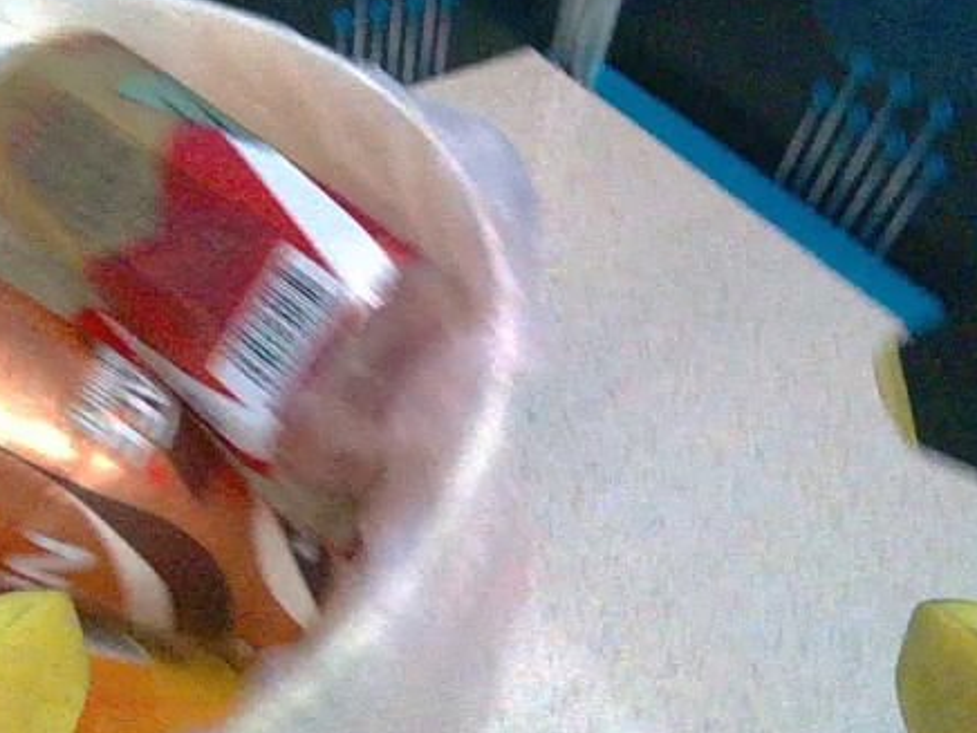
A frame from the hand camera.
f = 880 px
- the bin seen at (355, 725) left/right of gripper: left
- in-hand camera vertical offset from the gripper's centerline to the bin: 67 millimeters down
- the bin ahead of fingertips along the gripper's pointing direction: 41 millimeters
